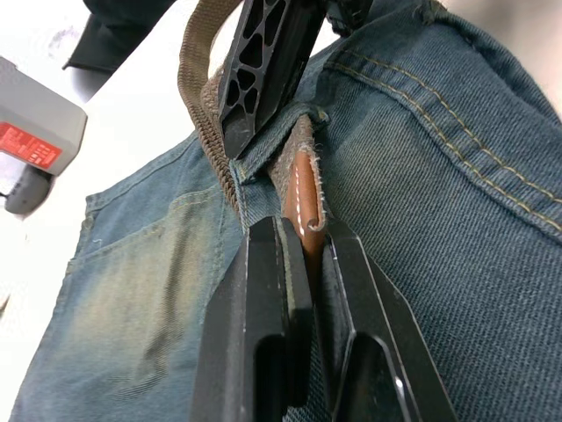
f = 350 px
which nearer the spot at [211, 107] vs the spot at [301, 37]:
the spot at [301, 37]
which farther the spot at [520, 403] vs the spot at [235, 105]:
the spot at [235, 105]
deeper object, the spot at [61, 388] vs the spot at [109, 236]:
the spot at [109, 236]
